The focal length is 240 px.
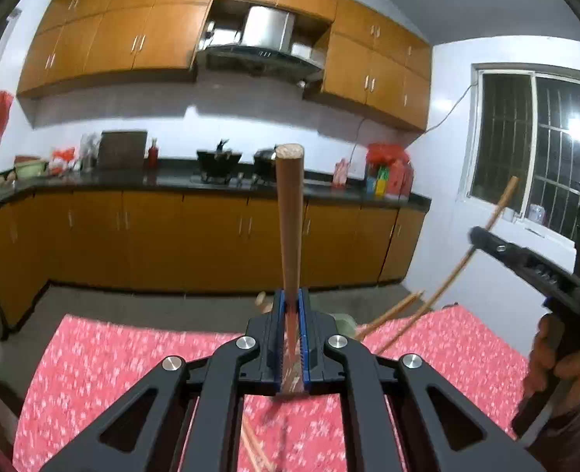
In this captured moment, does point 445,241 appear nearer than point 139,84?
No

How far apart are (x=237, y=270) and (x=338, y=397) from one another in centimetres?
122.6

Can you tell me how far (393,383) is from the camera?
6.0cm

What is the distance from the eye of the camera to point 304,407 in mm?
326

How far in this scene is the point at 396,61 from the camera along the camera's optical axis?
1476mm

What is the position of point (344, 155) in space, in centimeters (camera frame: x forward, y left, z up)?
(204.6, -49.1, 72.8)

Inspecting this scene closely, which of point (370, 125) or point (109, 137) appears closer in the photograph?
point (109, 137)

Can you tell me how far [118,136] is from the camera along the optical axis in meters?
1.350

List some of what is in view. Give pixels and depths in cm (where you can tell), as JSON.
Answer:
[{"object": "wooden chopstick", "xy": [289, 215]}, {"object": "red floral cloth", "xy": [106, 363], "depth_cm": 29.2}]

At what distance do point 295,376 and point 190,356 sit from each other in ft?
0.679

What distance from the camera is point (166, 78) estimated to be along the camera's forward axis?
126.4 cm

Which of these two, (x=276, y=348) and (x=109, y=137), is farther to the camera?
(x=109, y=137)

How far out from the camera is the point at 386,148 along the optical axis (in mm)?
2016

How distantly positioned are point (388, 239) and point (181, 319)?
1.609 metres

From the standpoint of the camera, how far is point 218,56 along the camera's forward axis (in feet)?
3.825

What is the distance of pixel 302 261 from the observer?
1638 millimetres

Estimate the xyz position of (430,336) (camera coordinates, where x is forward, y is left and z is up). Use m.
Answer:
(0.538, -0.386, -0.278)

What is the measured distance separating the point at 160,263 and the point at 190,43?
1.398m
